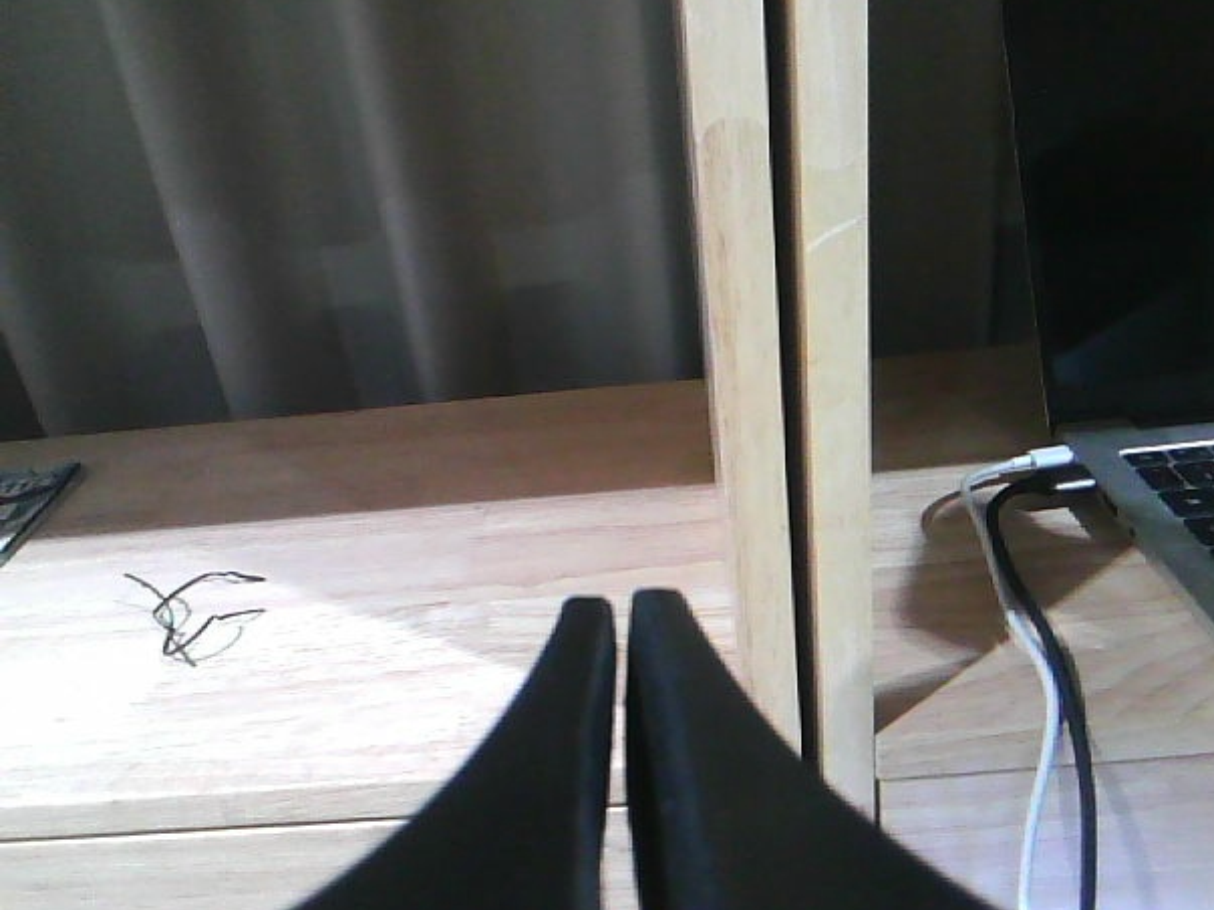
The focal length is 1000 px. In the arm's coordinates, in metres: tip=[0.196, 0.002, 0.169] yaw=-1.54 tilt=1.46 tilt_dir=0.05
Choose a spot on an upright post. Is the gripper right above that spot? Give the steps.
Upright post: pixel (768, 335)
Spot straight below the gripper: below the picture
Error right in the picture ~ 0.037 m
Error up in the picture ~ 0.146 m
Picture right, in the arm's axes = (cos(yaw), sin(yaw)) = (cos(-1.54), sin(-1.54)) = (0.031, -1.000)
Picture up, in the arm's axes = (-sin(yaw), cos(yaw)) = (1.000, 0.031)
Move = error right * picture right + error up * picture up = 0.037 * (0.031, -1.000) + 0.146 * (1.000, 0.031) = (0.147, -0.032) m
Goal = tip + move = (0.196, 0.002) + (0.147, -0.032) = (0.343, -0.030) m
Length of the move = sqrt(0.147**2 + (-0.032)**2) = 0.150 m
Lined up (within 0.02 m)? 0.150 >= 0.02, so no
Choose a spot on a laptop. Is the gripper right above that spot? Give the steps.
Laptop: pixel (1208, 496)
Spot straight below the gripper: below the picture
Error right in the picture ~ 0.218 m
Error up in the picture ~ 0.241 m
Picture right, in the arm's axes = (cos(yaw), sin(yaw)) = (cos(-1.54), sin(-1.54)) = (0.031, -1.000)
Picture up, in the arm's axes = (-sin(yaw), cos(yaw)) = (1.000, 0.031)
Move = error right * picture right + error up * picture up = 0.218 * (0.031, -1.000) + 0.241 * (1.000, 0.031) = (0.248, -0.211) m
Goal = tip + move = (0.196, 0.002) + (0.248, -0.211) = (0.444, -0.209) m
Length of the move = sqrt(0.248**2 + (-0.211)**2) = 0.326 m
Lined up (within 0.02 m)? 0.326 >= 0.02, so no
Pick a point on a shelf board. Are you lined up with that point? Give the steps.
Shelf board: pixel (403, 657)
Spot straight below the gripper: below the picture
Error right in the picture ~ -0.105 m
Error up in the picture ~ 0.204 m
Picture right, in the arm's axes = (cos(yaw), sin(yaw)) = (cos(-1.54), sin(-1.54)) = (0.031, -1.000)
Picture up, in the arm's axes = (-sin(yaw), cos(yaw)) = (1.000, 0.031)
Move = error right * picture right + error up * picture up = -0.105 * (0.031, -1.000) + 0.204 * (1.000, 0.031) = (0.201, 0.111) m
Goal = tip + move = (0.196, 0.002) + (0.201, 0.111) = (0.397, 0.113) m
Length of the move = sqrt(0.201**2 + 0.111**2) = 0.230 m
Lined up (within 0.02 m)? 0.230 >= 0.02, so no
